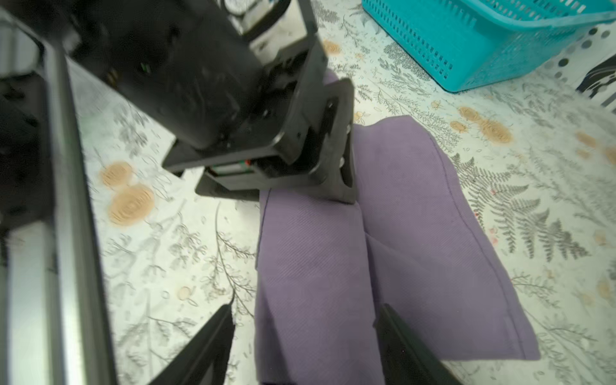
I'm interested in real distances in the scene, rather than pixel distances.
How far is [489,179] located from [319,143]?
0.883 feet

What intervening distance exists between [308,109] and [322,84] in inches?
0.86

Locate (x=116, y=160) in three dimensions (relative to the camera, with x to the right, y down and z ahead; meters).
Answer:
(-0.195, -0.030, 0.223)

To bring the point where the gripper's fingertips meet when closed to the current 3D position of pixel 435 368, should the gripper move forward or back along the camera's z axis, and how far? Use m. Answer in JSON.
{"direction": "back", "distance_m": 0.033}

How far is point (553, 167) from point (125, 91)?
43.9 cm

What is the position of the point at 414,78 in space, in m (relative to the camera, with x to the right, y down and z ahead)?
(0.175, -0.171, 0.346)

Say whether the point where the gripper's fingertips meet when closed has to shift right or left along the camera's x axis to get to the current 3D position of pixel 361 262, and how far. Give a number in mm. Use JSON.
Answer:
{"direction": "right", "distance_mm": 33}

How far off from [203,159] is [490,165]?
12.89 inches

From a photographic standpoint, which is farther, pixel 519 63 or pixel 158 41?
pixel 519 63

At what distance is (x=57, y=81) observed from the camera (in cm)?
26.5

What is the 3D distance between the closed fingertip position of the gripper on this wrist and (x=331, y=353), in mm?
30

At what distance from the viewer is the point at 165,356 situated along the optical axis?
15.2 centimetres

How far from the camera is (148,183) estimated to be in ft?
0.702

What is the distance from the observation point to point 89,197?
0.201m

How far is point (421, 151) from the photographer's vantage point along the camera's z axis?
0.241m

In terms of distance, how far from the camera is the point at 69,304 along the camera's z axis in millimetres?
161

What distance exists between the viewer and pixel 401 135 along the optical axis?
25.3cm

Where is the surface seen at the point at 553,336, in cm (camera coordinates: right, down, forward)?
(21.1, 11.4, 18.2)

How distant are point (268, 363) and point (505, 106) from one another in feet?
1.476

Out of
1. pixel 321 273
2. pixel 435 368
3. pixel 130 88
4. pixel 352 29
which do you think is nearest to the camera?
pixel 435 368

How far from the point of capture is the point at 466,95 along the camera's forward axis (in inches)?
13.31

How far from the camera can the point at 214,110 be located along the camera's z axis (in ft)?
0.308

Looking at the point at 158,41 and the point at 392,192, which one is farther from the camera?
the point at 392,192

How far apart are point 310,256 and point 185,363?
72mm

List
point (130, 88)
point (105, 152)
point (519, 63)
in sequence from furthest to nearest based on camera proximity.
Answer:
point (519, 63) → point (105, 152) → point (130, 88)

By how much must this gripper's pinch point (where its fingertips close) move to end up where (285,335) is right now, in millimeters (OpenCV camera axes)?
(-11, 17, 15)
